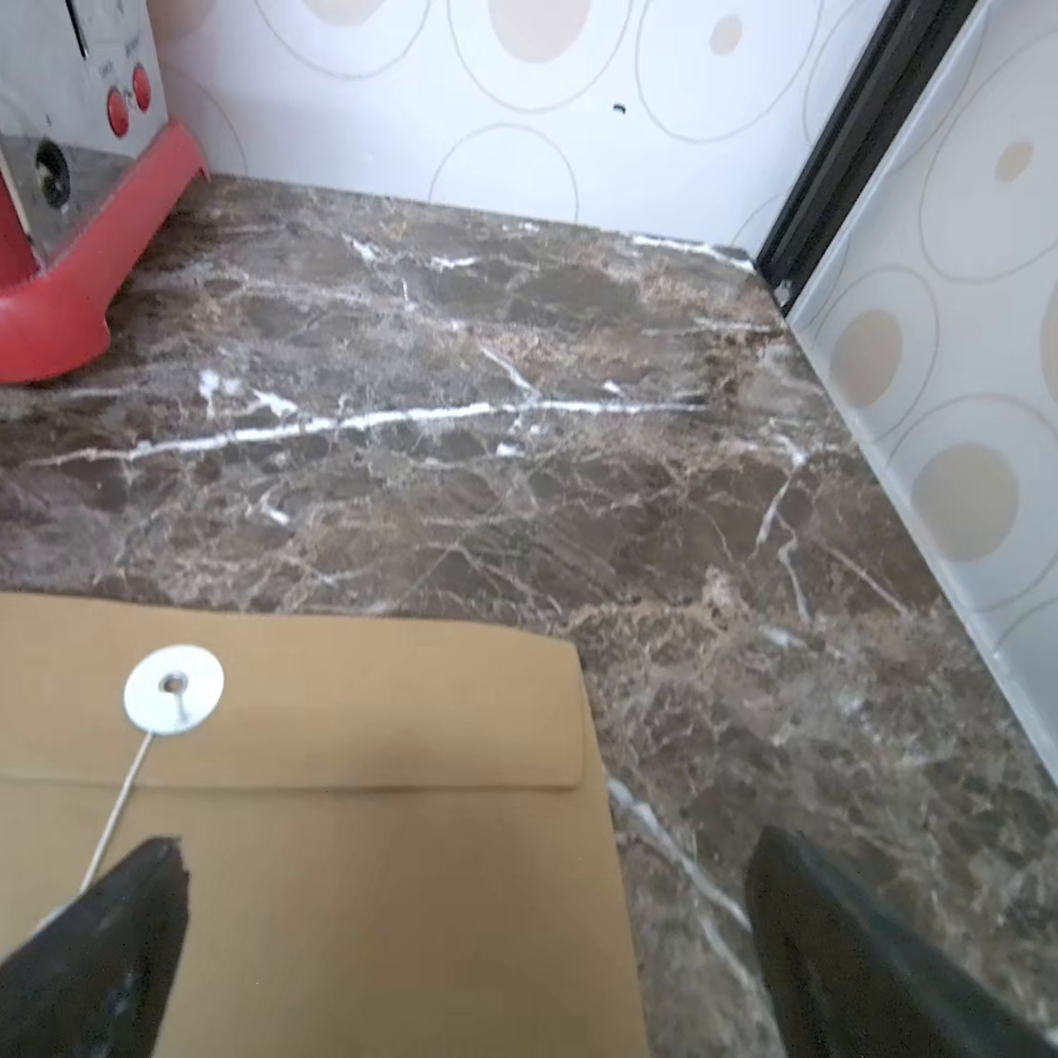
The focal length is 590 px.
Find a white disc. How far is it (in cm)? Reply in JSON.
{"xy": [183, 670], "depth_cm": 17.0}
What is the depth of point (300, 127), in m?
0.37
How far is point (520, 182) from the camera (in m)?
0.40
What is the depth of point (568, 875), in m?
0.15
